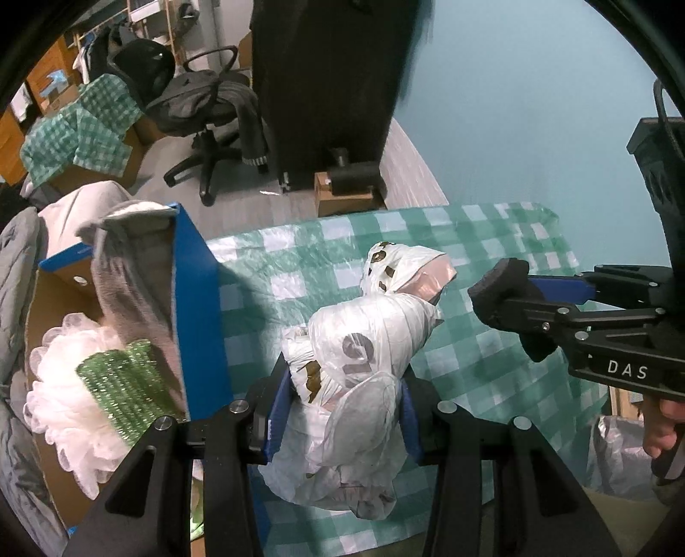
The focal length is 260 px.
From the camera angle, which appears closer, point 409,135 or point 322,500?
point 322,500

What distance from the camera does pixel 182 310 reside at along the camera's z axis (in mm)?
163

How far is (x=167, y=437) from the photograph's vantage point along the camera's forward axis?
0.187 ft

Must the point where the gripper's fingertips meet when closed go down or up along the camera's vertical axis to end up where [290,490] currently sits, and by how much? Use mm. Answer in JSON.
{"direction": "down", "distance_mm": 48}

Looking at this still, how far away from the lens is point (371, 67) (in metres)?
0.653

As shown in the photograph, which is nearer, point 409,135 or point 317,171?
point 409,135

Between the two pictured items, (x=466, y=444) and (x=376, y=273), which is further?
(x=376, y=273)

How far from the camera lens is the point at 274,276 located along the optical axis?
0.939 ft

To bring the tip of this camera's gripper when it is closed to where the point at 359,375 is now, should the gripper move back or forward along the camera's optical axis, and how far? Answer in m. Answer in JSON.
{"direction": "back", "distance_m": 0.041}

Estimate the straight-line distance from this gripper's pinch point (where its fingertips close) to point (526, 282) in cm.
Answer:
13.8

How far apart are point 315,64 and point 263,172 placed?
72.8 centimetres

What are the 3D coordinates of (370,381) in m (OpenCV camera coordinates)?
(0.011, 0.032, 0.088)

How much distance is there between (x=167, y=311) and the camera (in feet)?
0.552

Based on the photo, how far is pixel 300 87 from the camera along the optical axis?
68.4cm

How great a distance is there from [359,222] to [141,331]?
269 mm

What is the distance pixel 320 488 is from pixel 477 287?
0.133 m

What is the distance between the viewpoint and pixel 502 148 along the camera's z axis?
44.5 cm

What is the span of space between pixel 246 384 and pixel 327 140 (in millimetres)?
1001

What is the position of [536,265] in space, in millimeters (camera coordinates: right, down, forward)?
(305, -36, 326)

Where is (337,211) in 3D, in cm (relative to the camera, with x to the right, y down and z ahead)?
(-1.5, -35.3, 116.1)

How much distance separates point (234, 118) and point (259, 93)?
0.494ft

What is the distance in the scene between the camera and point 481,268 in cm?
31.4

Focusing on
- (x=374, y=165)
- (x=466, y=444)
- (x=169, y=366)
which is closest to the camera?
(x=466, y=444)

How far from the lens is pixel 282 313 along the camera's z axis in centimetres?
27.2

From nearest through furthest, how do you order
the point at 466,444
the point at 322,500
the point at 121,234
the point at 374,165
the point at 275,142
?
the point at 466,444 → the point at 322,500 → the point at 121,234 → the point at 275,142 → the point at 374,165

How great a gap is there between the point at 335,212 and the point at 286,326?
98.4 centimetres

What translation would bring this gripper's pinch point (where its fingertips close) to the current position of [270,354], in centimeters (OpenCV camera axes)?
(-7.1, 3.2, 12.5)
